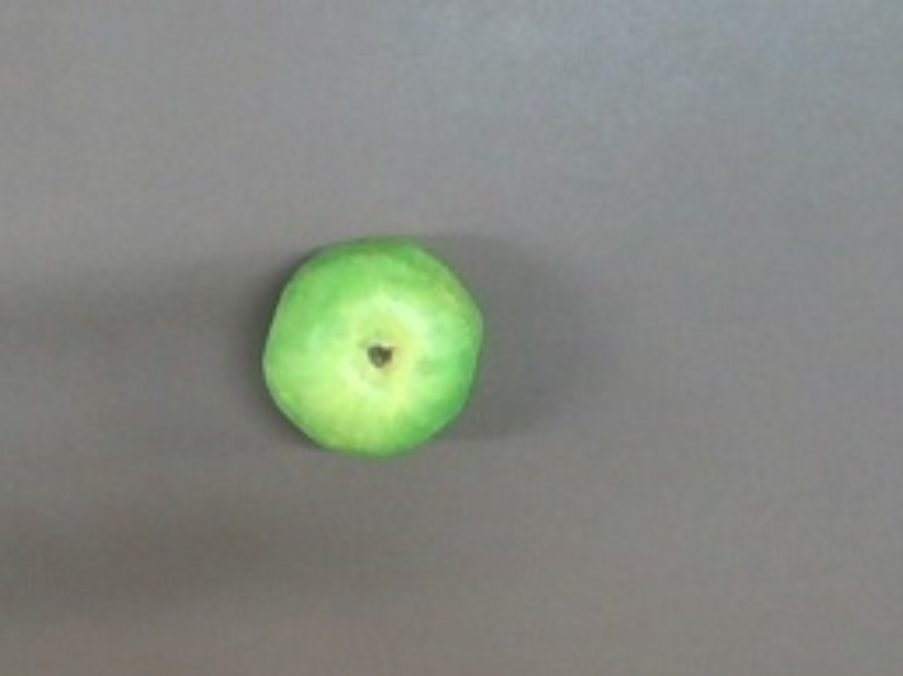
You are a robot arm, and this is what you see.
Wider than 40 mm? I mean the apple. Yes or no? yes
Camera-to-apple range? The apple sits 450 mm from the camera.
